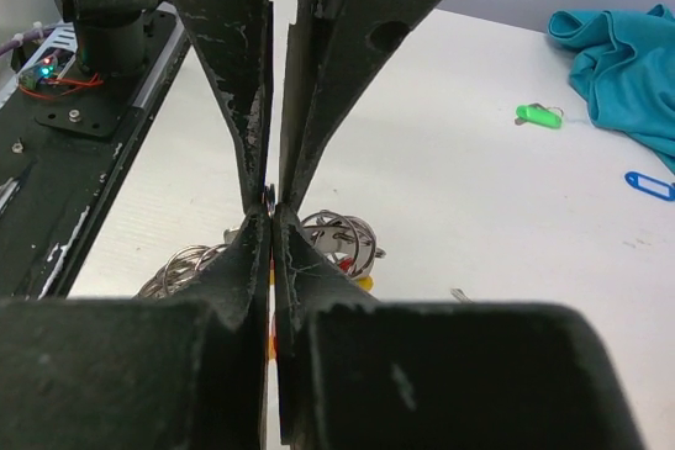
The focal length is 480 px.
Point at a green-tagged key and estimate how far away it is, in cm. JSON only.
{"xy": [539, 116], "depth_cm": 51.7}
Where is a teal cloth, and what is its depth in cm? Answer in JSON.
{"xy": [623, 63], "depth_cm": 52.5}
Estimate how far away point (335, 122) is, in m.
0.116
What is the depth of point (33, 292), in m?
0.324
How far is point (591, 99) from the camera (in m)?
0.538
